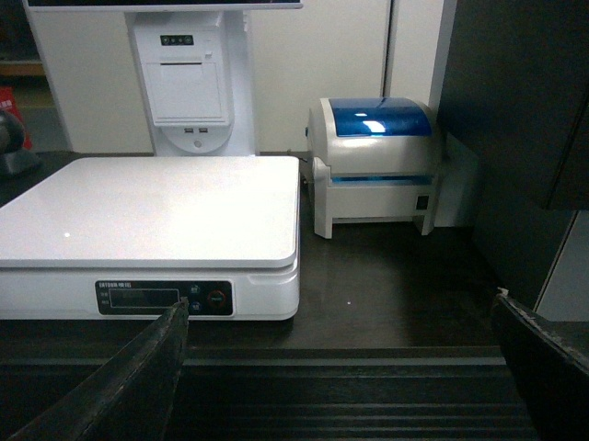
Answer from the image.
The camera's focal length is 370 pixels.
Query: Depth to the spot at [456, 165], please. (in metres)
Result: 0.498m.
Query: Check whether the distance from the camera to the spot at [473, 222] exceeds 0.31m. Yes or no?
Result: Yes.
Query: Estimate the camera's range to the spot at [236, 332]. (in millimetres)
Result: 383mm.
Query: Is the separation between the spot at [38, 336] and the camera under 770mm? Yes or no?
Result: Yes.
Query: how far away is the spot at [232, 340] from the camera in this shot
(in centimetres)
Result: 37.4cm.
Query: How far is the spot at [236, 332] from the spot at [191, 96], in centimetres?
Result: 38.2cm.
